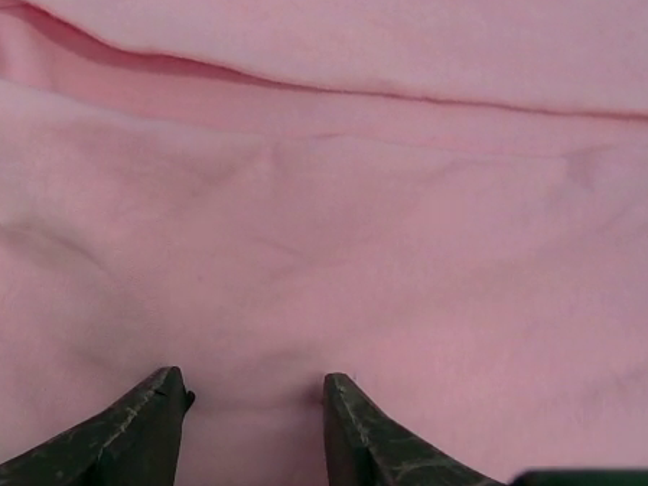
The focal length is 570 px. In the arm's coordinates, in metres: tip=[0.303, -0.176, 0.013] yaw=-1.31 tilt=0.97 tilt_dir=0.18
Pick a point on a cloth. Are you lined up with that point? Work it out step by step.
Cloth: pixel (453, 189)
Going straight down, the gripper lands at: (251, 384)
Error right in the picture ≈ 0.056 m
Error up in the picture ≈ 0.055 m
Picture right, in the arm's axes = (cos(yaw), sin(yaw)) = (cos(-1.31), sin(-1.31)) = (0.258, -0.966)
Picture up, in the arm's axes = (-sin(yaw), cos(yaw)) = (0.966, 0.258)
Move = error right × picture right + error up × picture up = 0.056 × (0.258, -0.966) + 0.055 × (0.966, 0.258) = (0.068, -0.040) m
Goal = tip + move = (0.303, -0.176) + (0.068, -0.040) = (0.371, -0.216) m
Length of the move = √(0.068² + (-0.040)²) = 0.079 m
Lined up (within 0.02 m)? 0.079 ≥ 0.02, so no
